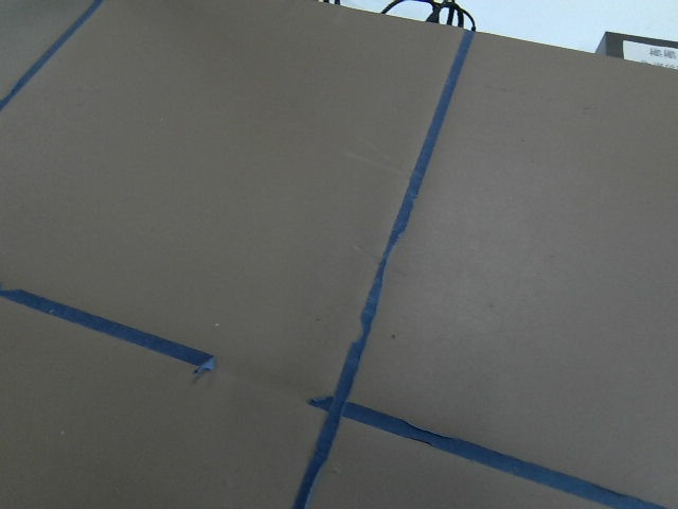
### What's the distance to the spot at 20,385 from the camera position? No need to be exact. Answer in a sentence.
Relative to the camera, the spot at 20,385 sits at a depth of 33 centimeters.

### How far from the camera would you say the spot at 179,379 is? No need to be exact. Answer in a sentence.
The camera depth at the spot at 179,379 is 33 centimeters.

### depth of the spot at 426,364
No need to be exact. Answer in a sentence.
Relative to the camera, the spot at 426,364 sits at a depth of 33 centimeters.

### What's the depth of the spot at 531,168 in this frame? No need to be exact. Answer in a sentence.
From the lens, the spot at 531,168 is about 42 centimeters away.

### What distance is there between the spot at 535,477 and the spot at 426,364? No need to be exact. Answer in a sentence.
The distance separating the spot at 535,477 and the spot at 426,364 is roughly 9 centimeters.

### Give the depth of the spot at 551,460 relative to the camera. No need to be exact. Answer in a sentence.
The spot at 551,460 lies at roughly 30 centimeters from the camera.

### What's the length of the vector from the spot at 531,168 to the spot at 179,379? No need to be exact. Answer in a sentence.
Taking depth into account, the spot at 531,168 and the spot at 179,379 are 32 centimeters apart.

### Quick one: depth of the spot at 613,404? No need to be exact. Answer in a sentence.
From the viewpoint of this photo, the spot at 613,404 is 32 centimeters away.

